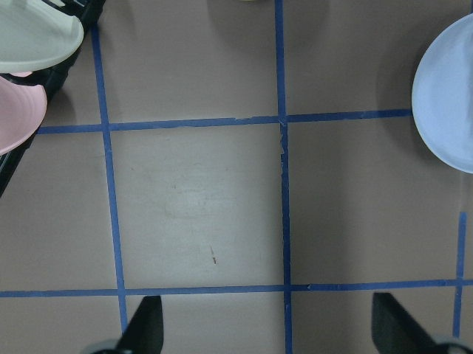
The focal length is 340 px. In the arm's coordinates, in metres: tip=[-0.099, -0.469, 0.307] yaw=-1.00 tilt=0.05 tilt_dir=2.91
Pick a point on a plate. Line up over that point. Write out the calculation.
Plate: at (442, 88)
Where the gripper would land: (256, 187)
Gap right in the picture ≈ 0.241 m
Gap up in the picture ≈ 0.131 m
Picture right, in the arm's axes = (cos(yaw), sin(yaw)) = (cos(-1.00), sin(-1.00)) = (0.540, -0.841)
Picture up, in the arm's axes = (-sin(yaw), cos(yaw)) = (0.841, 0.540)
Move = gap right · picture right + gap up · picture up = 0.241 · (0.540, -0.841) + 0.131 · (0.841, 0.540) = (0.240, -0.132) m
New position = tip + move = (-0.099, -0.469) + (0.240, -0.132) = (0.141, -0.601) m
Length of the move = √(0.240² + (-0.132)²) = 0.274 m
Already lined up (within 0.02 m)? 0.274 ≥ 0.02, so no
